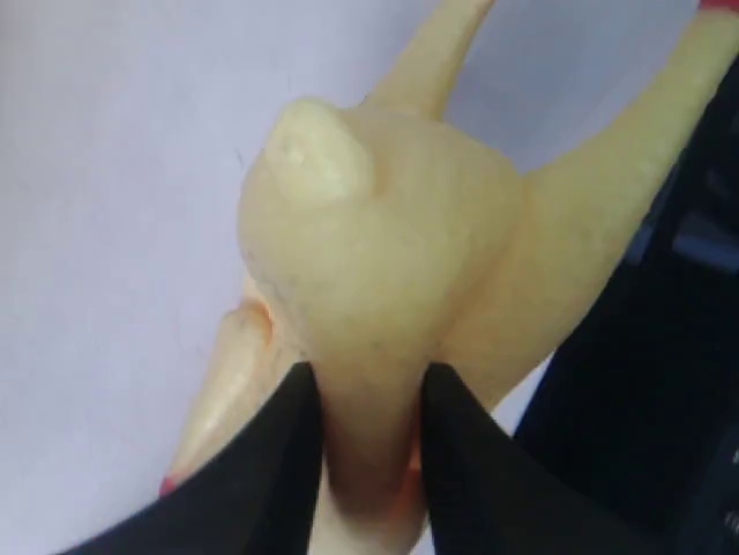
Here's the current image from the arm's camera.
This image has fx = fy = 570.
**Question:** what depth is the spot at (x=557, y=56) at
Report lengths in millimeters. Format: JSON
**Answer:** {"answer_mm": 269}

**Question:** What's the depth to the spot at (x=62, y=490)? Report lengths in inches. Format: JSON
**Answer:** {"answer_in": 8.9}

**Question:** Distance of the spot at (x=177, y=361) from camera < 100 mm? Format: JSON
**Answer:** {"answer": false}

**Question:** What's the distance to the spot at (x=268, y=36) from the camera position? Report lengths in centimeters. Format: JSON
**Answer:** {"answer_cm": 24.7}

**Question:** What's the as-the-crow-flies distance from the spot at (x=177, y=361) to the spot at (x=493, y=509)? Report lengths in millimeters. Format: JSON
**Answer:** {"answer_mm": 194}

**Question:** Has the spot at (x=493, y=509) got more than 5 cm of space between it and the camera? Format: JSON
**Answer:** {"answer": true}

